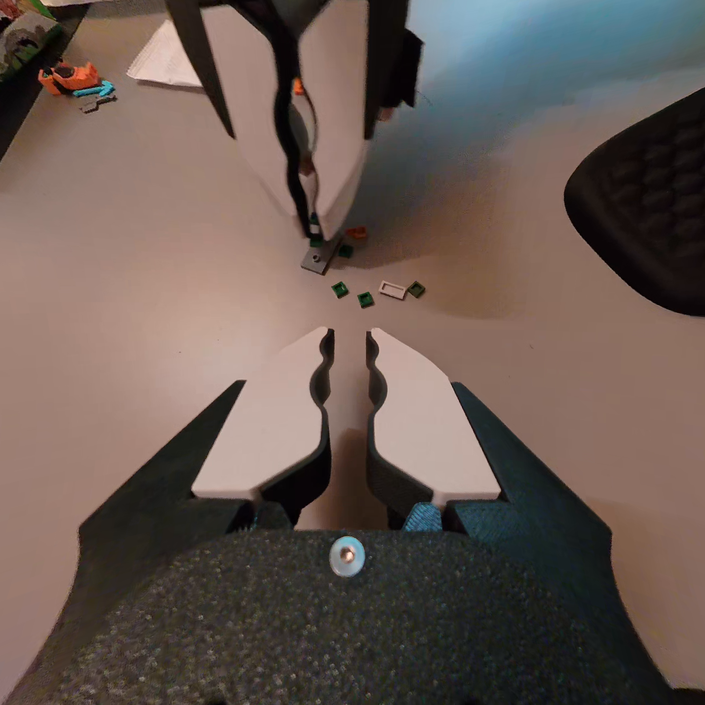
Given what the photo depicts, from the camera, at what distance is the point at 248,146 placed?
0.461 ft

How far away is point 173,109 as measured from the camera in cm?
24.5

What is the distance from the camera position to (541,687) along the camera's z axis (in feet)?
0.122

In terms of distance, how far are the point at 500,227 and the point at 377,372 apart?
0.156m

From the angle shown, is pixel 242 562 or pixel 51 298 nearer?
pixel 242 562

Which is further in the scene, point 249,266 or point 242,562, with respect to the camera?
point 249,266

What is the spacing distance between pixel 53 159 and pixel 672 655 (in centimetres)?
49.0

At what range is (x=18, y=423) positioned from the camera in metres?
0.180

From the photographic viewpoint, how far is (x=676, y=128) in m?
0.181

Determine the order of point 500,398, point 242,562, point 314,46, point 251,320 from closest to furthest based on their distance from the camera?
1. point 242,562
2. point 314,46
3. point 500,398
4. point 251,320

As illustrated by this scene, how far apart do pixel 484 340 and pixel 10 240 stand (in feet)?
1.124

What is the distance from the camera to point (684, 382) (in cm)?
15.8

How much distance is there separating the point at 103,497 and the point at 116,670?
0.562ft

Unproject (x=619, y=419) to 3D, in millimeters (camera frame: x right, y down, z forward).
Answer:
(141, 35, 156)

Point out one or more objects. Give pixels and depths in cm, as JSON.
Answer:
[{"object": "scattered green tiles", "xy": [339, 289], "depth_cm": 18.9}, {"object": "table", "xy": [114, 343], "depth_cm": 19.0}]

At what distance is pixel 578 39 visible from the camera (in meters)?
0.233

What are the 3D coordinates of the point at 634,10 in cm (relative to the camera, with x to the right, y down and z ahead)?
(22.5, -27.4, 23.6)

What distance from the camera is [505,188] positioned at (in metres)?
0.200
